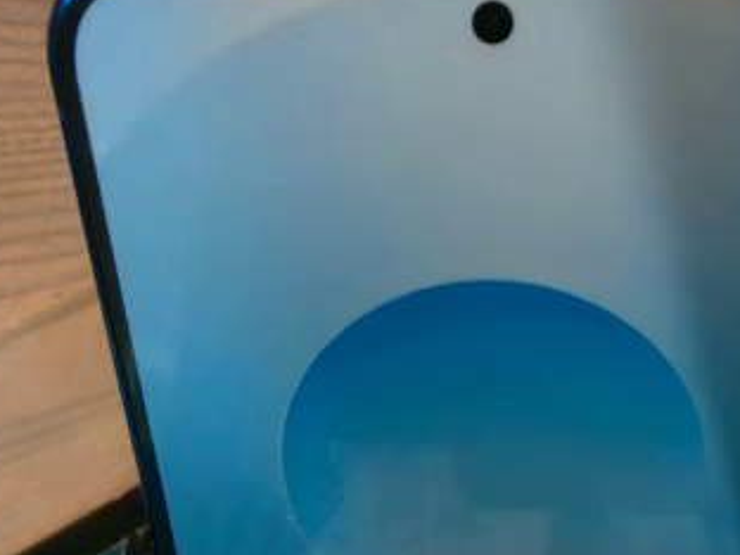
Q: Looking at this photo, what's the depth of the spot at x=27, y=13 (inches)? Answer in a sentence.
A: Relative to the camera, the spot at x=27, y=13 sits at a depth of 6.3 in.
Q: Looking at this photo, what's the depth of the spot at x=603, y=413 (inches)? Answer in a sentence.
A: Relative to the camera, the spot at x=603, y=413 sits at a depth of 2.9 in.
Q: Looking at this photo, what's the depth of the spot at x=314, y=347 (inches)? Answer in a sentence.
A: Relative to the camera, the spot at x=314, y=347 sits at a depth of 3.0 in.
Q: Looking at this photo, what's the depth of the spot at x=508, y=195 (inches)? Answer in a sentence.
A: Relative to the camera, the spot at x=508, y=195 sits at a depth of 2.7 in.
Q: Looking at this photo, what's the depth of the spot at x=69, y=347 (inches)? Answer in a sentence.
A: Relative to the camera, the spot at x=69, y=347 sits at a depth of 10.6 in.
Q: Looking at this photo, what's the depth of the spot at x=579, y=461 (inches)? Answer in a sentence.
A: Relative to the camera, the spot at x=579, y=461 sits at a depth of 3.0 in.
